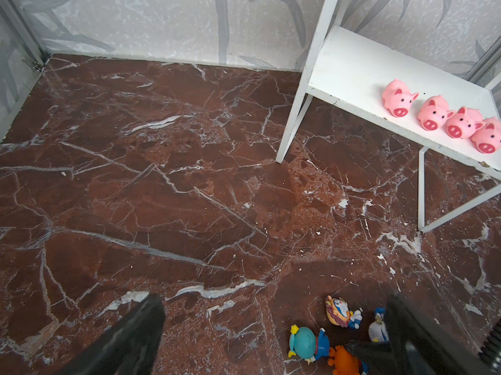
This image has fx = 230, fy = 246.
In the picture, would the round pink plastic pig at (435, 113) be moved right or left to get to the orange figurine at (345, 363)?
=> Left
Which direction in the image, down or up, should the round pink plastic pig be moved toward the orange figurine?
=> Down
